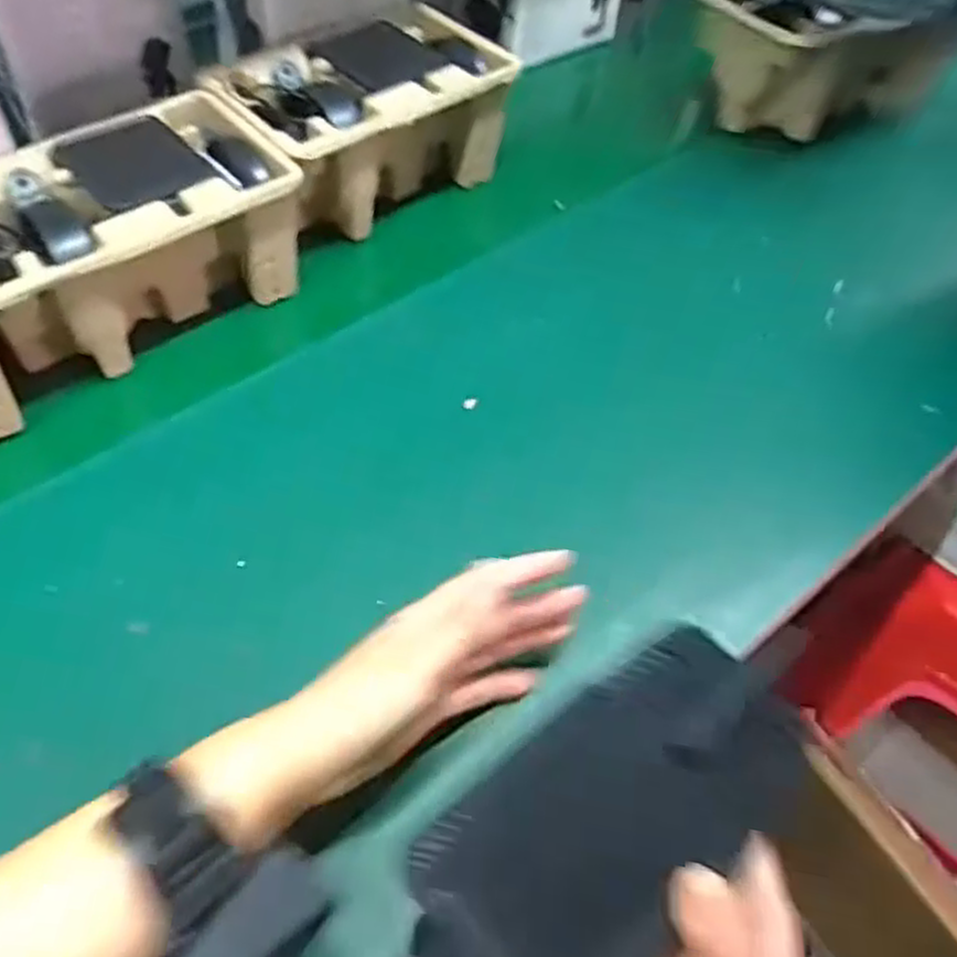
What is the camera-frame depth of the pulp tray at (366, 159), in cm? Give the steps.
Edge pixels: (200, 86), (519, 62)
Physical span parallel to the image plane ~ 27.1 cm
Span in the image = sqrt((519 - 200)**2 + (86 - 62)**2) = 320 px
Focal length ~ 820 px
Distance = focal length * physical span / span in the image = 820 * 27.1 / 320 = 69.4 cm
